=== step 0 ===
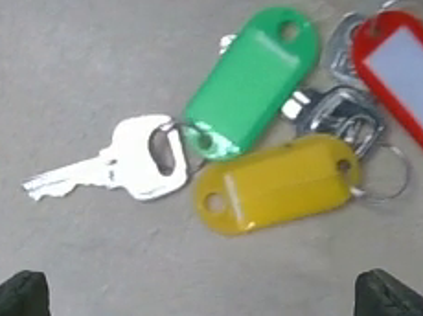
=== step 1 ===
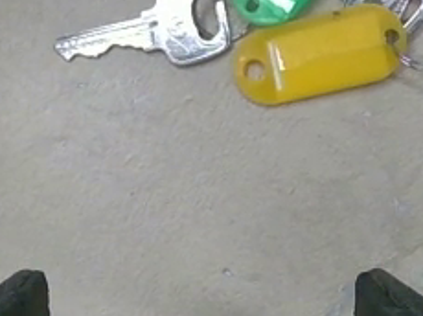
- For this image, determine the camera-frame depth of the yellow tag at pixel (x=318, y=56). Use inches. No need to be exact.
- 8 inches
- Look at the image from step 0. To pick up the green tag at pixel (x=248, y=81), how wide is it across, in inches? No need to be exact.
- 1 inch
